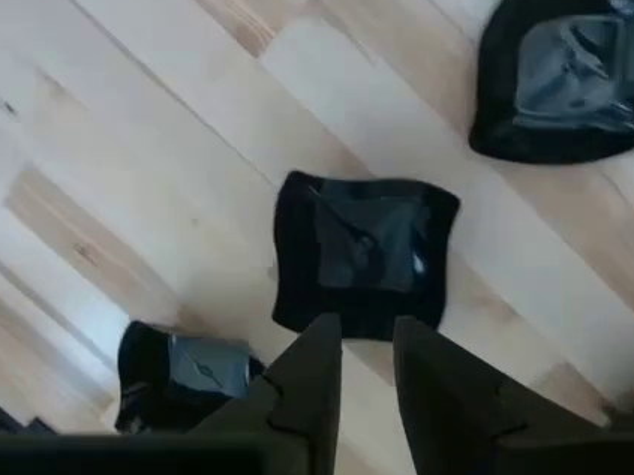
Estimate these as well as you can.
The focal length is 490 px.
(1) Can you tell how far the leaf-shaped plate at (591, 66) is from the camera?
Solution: About 20.5 centimetres
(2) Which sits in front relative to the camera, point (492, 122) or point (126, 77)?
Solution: Point (492, 122)
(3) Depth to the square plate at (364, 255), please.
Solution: About 26.8 centimetres
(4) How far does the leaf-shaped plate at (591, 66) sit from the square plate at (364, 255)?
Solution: About 13.7 centimetres
